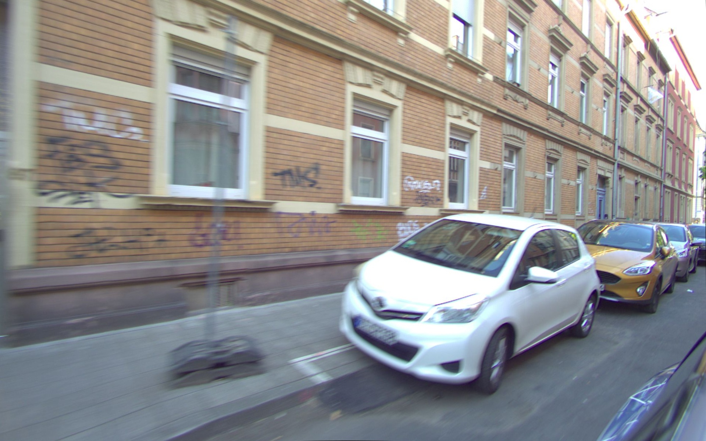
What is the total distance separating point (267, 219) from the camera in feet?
18.3

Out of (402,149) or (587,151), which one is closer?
(402,149)

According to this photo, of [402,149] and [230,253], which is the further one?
[402,149]

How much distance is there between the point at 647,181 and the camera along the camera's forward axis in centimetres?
2203

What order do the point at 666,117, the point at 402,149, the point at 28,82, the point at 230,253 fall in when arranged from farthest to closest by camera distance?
the point at 666,117, the point at 402,149, the point at 230,253, the point at 28,82

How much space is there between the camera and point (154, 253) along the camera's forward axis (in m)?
4.56

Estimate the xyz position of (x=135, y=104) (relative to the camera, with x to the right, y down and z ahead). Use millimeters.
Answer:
(-2566, -1297, 4406)

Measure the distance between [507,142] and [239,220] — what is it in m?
8.67

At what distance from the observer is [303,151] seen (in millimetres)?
5967

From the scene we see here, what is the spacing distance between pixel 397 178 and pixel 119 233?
4.95 meters

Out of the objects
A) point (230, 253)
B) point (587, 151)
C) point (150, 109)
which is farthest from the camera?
point (587, 151)

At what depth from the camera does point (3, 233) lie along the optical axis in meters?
3.78

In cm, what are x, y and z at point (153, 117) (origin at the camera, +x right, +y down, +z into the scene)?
(-240, -118, 451)

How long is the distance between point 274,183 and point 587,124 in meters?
14.4

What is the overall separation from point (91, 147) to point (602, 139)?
18707 mm

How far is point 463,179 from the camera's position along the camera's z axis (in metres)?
9.70

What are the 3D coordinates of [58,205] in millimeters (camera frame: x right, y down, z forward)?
(-3129, -115, 3938)

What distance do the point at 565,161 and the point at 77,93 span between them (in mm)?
14412

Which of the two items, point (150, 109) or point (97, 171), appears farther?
point (150, 109)

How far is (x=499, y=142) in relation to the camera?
33.6ft

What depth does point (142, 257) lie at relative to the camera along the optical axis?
4488mm

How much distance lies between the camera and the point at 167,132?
15.9ft

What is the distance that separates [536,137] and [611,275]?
6786 mm
